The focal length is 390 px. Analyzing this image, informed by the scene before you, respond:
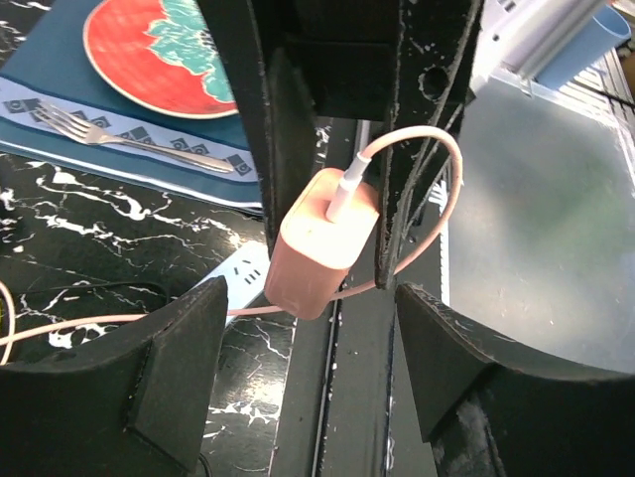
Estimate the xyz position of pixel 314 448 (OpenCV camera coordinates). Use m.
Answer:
(-0.004, 0.184, 0.344)

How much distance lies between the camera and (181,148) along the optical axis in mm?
426

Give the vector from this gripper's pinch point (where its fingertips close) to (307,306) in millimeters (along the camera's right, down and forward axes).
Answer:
(-2, 4, -6)

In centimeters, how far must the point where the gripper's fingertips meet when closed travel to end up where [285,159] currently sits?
5.3

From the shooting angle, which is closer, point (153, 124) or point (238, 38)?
point (238, 38)

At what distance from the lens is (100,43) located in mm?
429

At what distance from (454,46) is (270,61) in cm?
6.1

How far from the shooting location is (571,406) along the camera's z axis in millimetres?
52

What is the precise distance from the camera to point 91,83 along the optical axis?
426mm

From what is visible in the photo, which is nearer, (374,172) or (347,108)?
(374,172)

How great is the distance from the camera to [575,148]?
66.8 cm

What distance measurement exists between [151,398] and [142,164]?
0.376 meters

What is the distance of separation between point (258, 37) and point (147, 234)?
0.982 ft

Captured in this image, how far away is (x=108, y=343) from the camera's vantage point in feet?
0.276

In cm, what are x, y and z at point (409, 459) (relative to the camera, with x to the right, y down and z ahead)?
(8.3, 20.0, 35.4)

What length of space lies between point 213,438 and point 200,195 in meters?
0.235

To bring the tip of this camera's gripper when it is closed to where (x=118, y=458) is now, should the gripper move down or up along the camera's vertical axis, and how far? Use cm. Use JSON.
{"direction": "down", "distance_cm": 2.0}

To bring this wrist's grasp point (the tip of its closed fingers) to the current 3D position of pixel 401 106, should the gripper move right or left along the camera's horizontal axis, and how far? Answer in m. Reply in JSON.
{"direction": "right", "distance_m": 0.028}

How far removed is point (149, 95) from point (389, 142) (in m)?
0.392

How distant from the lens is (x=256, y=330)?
369mm

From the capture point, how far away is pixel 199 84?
46.1 centimetres

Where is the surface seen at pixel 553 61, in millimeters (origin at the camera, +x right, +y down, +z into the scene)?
(424, -327, 693)

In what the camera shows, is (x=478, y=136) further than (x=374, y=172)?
Yes

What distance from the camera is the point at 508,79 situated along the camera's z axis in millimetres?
699

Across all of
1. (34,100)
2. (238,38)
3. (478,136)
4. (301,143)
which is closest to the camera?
(238,38)

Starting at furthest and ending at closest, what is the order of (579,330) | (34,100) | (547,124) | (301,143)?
(547,124)
(579,330)
(34,100)
(301,143)

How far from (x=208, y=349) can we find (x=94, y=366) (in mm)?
58
